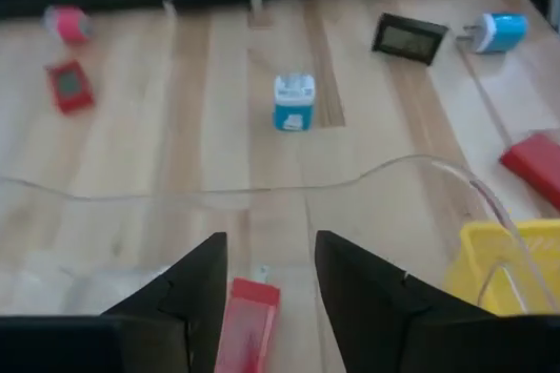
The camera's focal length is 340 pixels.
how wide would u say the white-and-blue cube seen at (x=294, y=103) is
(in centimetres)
3.3

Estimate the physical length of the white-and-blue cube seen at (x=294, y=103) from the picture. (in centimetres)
4.9

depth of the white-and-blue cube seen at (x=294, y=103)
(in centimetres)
28.7

